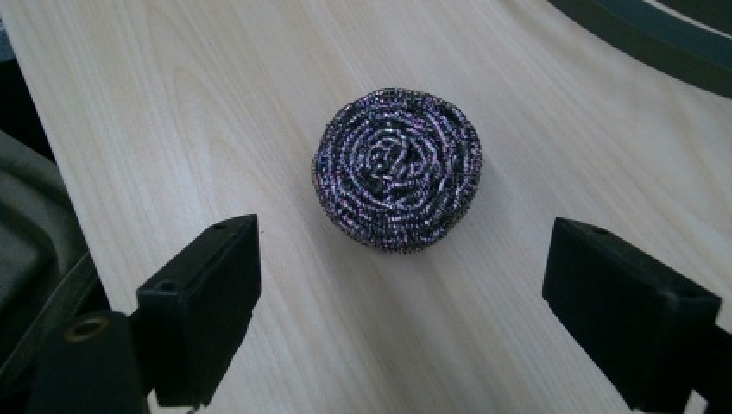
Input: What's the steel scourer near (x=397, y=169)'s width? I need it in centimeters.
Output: Something like 5.6 cm.
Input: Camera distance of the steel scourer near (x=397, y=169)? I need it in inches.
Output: It's roughly 4.9 in from the lens.
